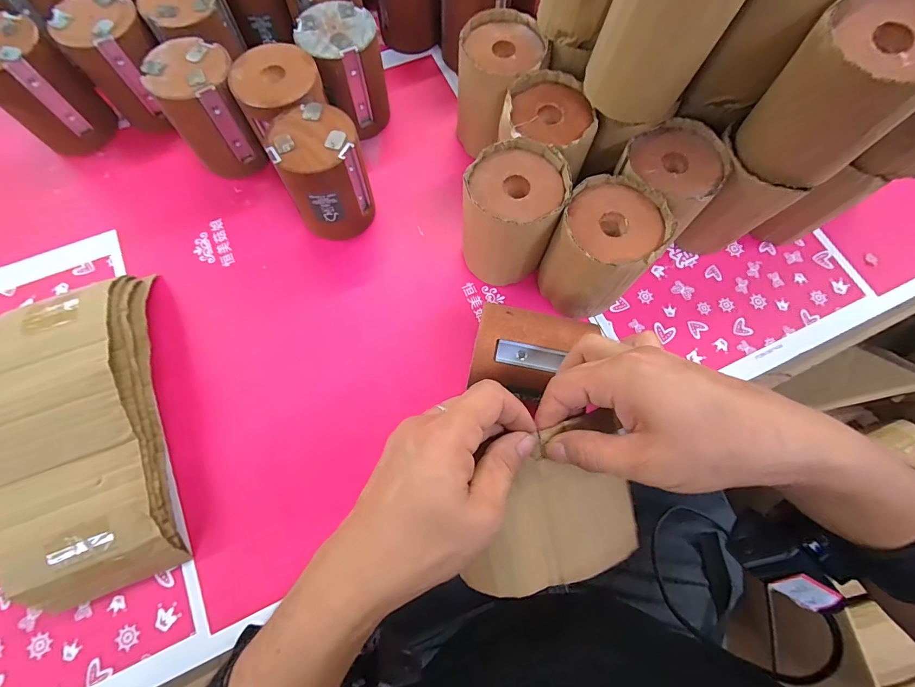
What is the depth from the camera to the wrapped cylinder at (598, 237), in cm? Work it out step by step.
Edges: (638, 183), (573, 318)
Real size across the view: about 13.7 cm
Size in pixels = sqrt((638 - 573)^2 + (318 - 183)^2) = 150 px
Focal length: about 400 px
Depth = focal length * real size / size in pixels = 400 * 13.7 / 150 = 36.5 cm
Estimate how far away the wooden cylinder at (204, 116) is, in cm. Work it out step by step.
Edges: (177, 38), (228, 178)
Real size across the view: about 15.4 cm
Size in pixels = sqrt((228 - 177)^2 + (178 - 38)^2) = 149 px
Depth = focal length * real size / size in pixels = 400 * 15.4 / 149 = 41.3 cm
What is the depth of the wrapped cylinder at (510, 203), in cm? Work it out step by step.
Edges: (517, 138), (517, 282)
Real size across the view: about 13.5 cm
Size in pixels = 282 - 138 = 144 px
Depth = focal length * real size / size in pixels = 400 * 13.5 / 144 = 37.5 cm
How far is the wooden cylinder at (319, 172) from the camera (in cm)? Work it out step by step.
Edges: (295, 107), (359, 235)
Real size across the view: about 14.0 cm
Size in pixels = sqrt((359 - 295)^2 + (235 - 107)^2) = 143 px
Depth = focal length * real size / size in pixels = 400 * 14.0 / 143 = 39.2 cm
